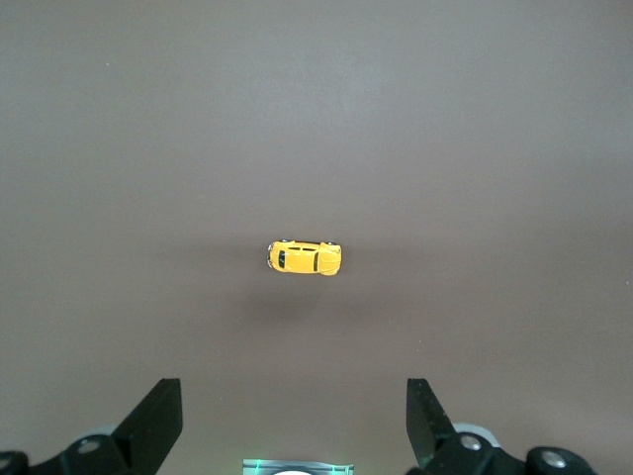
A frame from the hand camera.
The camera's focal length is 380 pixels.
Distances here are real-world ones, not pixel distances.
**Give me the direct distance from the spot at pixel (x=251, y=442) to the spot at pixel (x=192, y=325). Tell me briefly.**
Just about 24 cm.

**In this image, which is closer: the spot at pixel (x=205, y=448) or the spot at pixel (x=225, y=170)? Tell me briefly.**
That's the spot at pixel (x=225, y=170).

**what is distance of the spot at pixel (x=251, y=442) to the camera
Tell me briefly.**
Depth: 66 cm.

